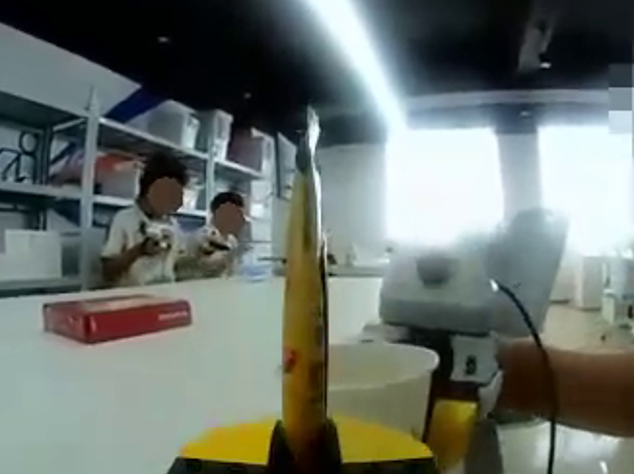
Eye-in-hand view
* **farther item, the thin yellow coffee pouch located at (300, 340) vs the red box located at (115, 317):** The red box
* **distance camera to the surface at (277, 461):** 0.09 m
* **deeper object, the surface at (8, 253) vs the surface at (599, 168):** The surface at (599, 168)
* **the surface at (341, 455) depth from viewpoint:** 0.09 m
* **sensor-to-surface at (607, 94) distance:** 3.62 m
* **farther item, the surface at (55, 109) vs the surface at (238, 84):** The surface at (238, 84)
